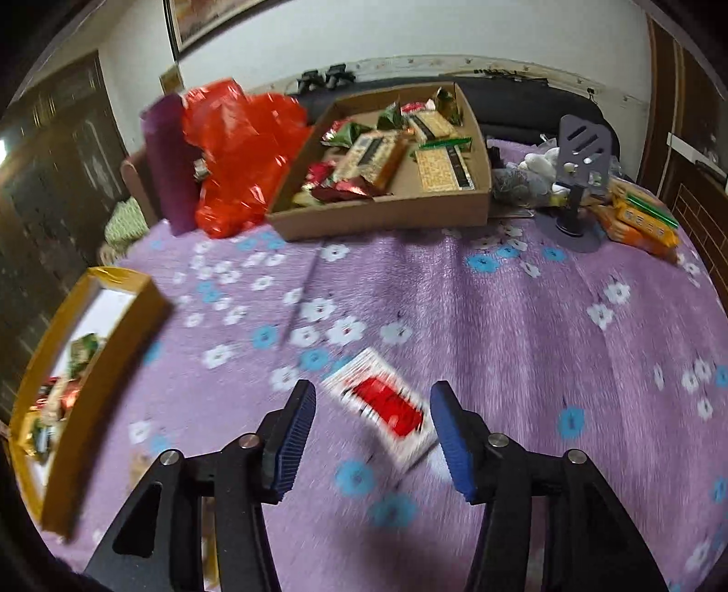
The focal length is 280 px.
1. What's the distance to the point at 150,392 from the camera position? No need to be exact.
~7 inches.
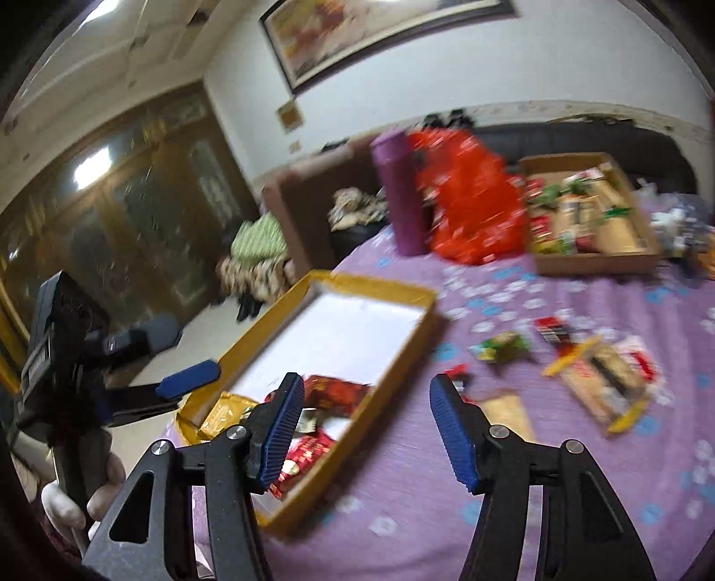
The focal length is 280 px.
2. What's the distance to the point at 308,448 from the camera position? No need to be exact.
~9 inches.
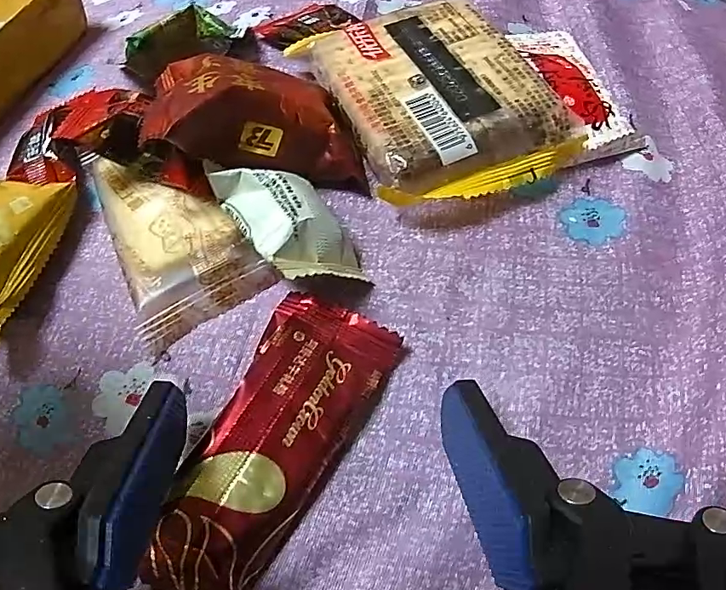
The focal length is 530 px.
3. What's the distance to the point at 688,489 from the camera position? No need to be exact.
~4 inches.
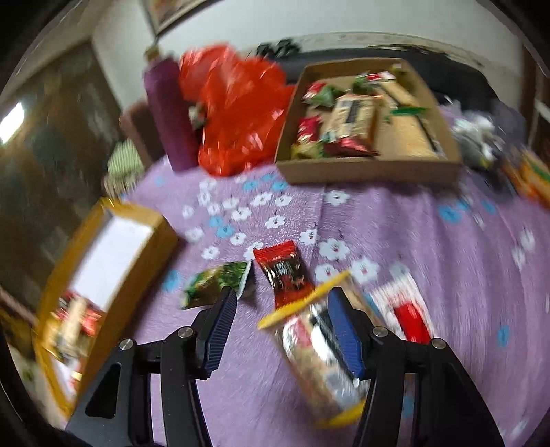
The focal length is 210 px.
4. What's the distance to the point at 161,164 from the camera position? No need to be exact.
~16 inches.
